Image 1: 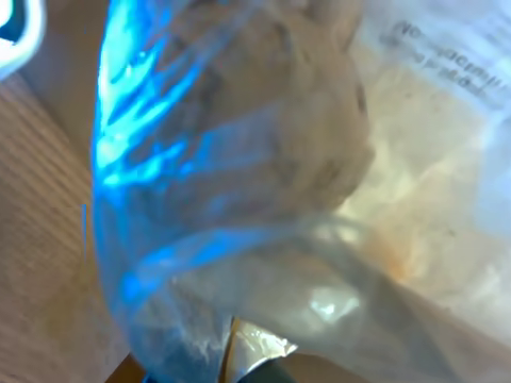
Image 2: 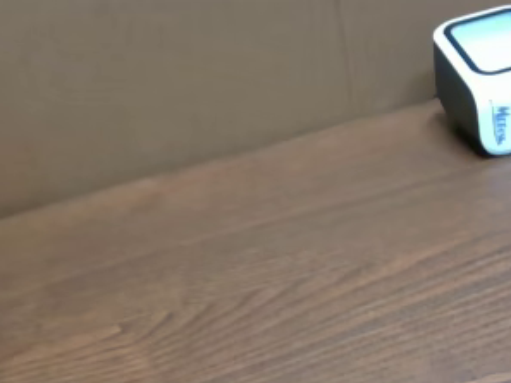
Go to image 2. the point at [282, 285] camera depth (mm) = 403
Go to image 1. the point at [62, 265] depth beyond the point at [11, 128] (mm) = 34
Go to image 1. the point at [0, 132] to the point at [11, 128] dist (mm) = 9
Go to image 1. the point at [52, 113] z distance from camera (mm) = 227
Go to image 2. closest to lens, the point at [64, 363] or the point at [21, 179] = point at [64, 363]
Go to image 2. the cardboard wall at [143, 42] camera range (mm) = 580
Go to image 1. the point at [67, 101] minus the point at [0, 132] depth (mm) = 54
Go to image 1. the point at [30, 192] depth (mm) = 207
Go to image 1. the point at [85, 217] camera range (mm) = 254
